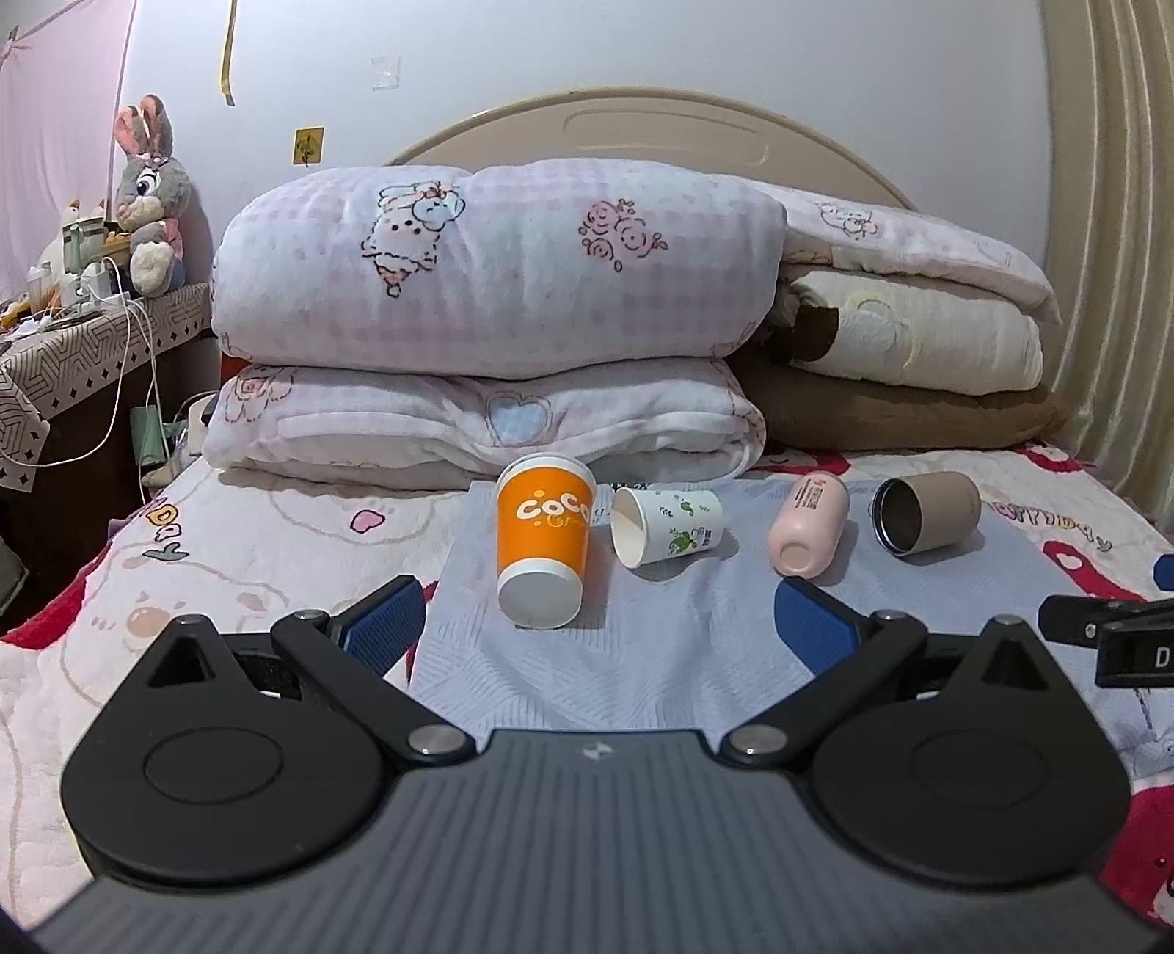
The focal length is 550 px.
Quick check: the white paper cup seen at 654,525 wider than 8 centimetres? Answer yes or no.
no
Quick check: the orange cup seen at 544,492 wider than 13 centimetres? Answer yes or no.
no
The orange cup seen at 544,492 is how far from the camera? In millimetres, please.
It's about 423 millimetres away.
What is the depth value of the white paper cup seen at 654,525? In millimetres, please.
That's 421 millimetres.
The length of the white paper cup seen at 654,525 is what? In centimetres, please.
around 9.7 centimetres
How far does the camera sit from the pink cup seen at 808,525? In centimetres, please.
Roughly 41.9 centimetres from the viewpoint.
